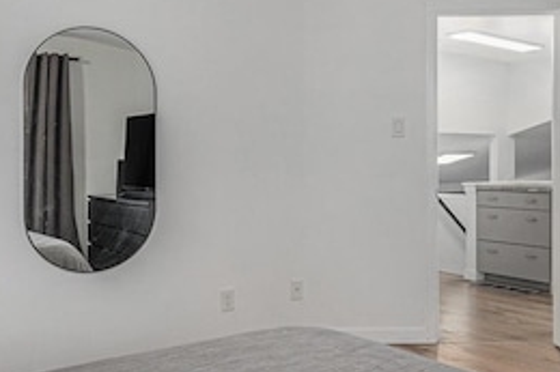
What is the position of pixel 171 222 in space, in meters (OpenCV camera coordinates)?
(-0.53, 0.18, 3.76)

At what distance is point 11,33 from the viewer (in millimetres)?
3314

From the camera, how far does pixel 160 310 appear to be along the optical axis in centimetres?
369

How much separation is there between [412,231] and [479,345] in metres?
0.79

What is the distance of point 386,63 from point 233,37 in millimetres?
901

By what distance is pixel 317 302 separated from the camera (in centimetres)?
418

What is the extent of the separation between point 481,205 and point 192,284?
122 inches

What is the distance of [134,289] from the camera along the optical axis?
362cm

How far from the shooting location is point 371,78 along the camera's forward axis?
13.3 ft

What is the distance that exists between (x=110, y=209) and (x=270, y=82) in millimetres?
1162

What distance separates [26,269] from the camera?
3366 mm

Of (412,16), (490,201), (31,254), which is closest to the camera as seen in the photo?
(31,254)

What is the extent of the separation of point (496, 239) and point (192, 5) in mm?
3390

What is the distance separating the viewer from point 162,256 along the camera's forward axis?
146 inches

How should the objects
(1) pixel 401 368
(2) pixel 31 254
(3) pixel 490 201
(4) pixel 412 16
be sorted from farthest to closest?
(3) pixel 490 201, (4) pixel 412 16, (2) pixel 31 254, (1) pixel 401 368

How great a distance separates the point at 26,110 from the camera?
3.35m

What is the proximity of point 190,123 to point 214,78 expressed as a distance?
0.95ft

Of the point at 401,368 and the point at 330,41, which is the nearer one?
the point at 401,368

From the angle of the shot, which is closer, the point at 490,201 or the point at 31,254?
the point at 31,254

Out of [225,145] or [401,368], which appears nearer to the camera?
[401,368]

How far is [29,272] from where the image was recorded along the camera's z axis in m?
3.37

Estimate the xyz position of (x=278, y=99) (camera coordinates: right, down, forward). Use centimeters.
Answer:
(1, -52, 409)

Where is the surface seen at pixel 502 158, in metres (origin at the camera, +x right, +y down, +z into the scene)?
(2.36, -0.29, 6.84)
